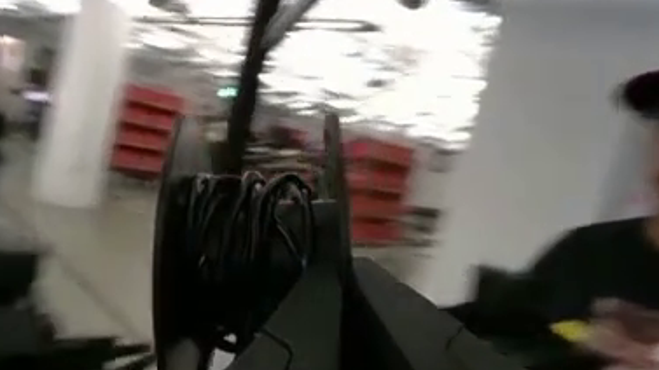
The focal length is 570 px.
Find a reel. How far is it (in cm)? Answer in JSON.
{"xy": [292, 236], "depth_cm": 11.2}
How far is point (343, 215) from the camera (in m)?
0.108
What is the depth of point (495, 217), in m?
3.481
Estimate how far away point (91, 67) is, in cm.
502.7
